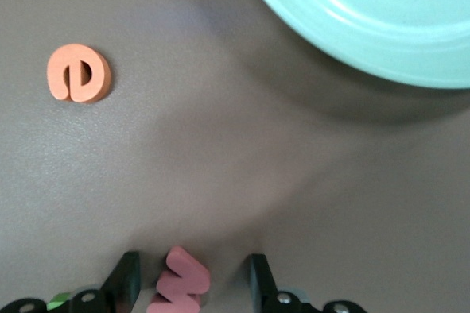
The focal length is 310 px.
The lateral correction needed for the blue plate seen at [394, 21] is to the right.
